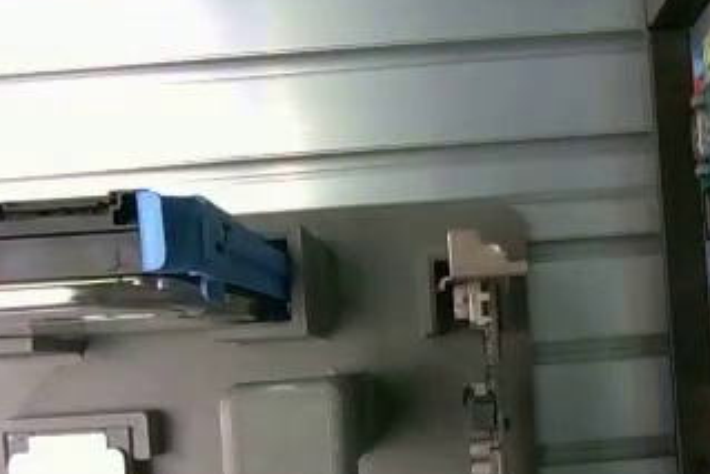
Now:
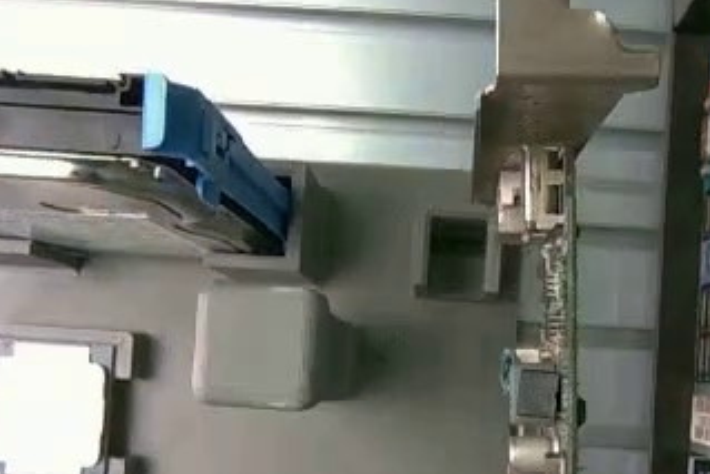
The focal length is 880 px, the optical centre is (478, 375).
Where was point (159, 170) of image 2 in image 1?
[162, 282]
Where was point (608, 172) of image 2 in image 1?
[598, 181]
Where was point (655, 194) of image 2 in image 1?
[650, 197]
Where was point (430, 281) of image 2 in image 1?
[439, 321]
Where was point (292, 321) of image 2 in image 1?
[317, 420]
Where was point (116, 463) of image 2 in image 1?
out of view
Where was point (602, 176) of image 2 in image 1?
[592, 186]
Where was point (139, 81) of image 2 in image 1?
[130, 197]
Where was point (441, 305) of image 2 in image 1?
[454, 340]
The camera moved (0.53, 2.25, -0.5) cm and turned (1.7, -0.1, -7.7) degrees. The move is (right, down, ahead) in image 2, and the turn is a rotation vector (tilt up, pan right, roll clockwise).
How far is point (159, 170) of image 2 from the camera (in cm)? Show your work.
Same point in image 1: (162, 282)
Lens distortion: small
Corrected for the turn = (162, 282) rotated by (-1.7, 0.1, 7.7) degrees = (178, 267)
Parallax in y = 267 - 170 = 97 px
Pixels from centre = 267 - 375 = -108 px
Depth = (focal length * move down - pixels from centre * move ahead) / parallax = (880 * 2.25 - (-108) * (-0.5)) / 97 = (1980 - 54) / 97 = 1926 / 97 = 19.9 cm
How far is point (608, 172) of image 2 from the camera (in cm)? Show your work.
Same point in image 1: (598, 181)
Lens distortion: small
Corrected for the turn = (598, 181) rotated by (-1.7, 0.1, 7.7) degrees = (622, 226)
Parallax in y = 226 - 172 = 54 px
Pixels from centre = 226 - 375 = -149 px
Depth = (focal length * move down - pixels from centre * move ahead) / parallax = (880 * 2.25 - (-149) * (-0.5)) / 54 = (1980 - 74.5) / 54 = 1905.5 / 54 = 35.3 cm
